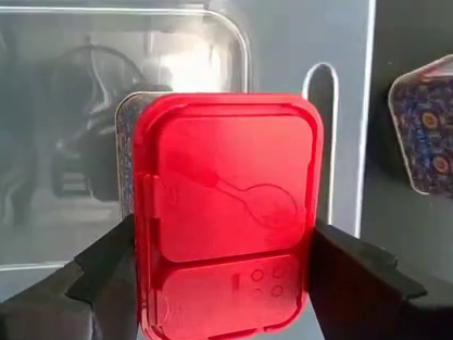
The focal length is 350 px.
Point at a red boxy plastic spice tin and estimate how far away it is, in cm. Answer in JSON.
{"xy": [227, 147], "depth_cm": 8.2}
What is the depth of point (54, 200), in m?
0.16
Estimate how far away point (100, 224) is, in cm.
16.9
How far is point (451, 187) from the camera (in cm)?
15.9
